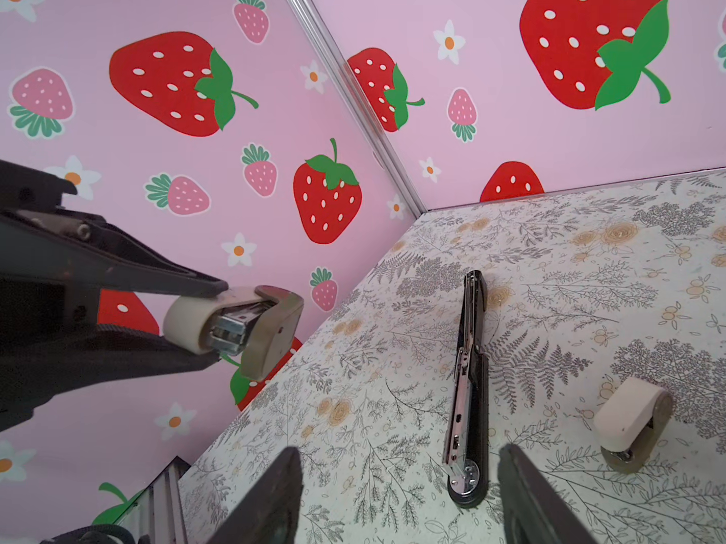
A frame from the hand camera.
What is the distance between the point at <312, 359> and the point at <541, 93>, measured point to point? [cm] Answer in JSON. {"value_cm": 57.6}
How do the point at <385, 23> and the point at <147, 364> compare, which is closer to the camera? Answer in JSON. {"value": "point at <147, 364>"}
Estimate the true distance between the point at <724, 143> and the point at <385, 23>. [cm] Answer in JSON. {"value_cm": 57.1}
What is the depth value of the point at <724, 143>? [cm] Answer in JSON. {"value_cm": 38.6}
Could you tell me how far apart the point at <365, 475> and the point at <372, 129> really are? [cm] Answer in JSON. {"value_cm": 69.9}
is the point at <541, 93> further away than 100 centimeters from cam
Answer in JSON. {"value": false}
